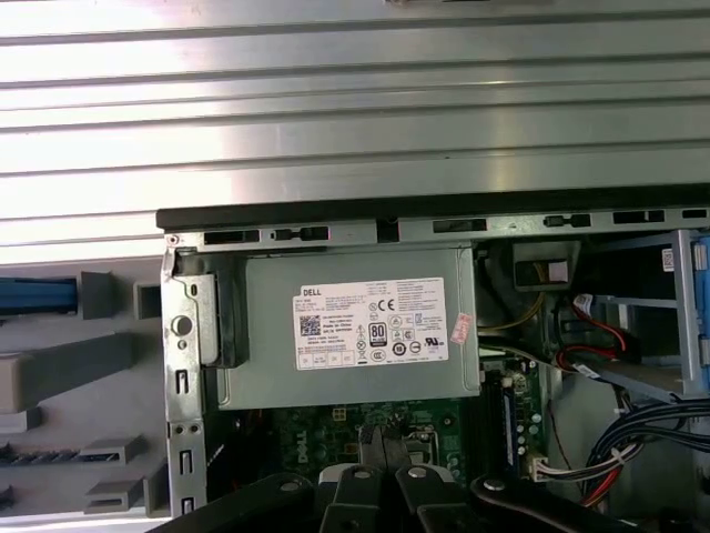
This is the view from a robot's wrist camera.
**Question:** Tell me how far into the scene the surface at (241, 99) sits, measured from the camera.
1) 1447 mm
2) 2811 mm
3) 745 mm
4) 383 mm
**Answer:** 4

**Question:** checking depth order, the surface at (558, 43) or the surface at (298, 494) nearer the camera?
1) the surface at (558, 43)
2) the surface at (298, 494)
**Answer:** 2

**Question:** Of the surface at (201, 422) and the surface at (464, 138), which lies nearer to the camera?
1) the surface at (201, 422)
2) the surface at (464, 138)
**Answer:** 1

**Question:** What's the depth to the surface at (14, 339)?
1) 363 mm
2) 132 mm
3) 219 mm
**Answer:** 1

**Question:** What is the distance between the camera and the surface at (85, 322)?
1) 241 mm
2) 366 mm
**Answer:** 2

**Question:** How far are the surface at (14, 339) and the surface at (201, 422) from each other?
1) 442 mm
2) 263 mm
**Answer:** 2

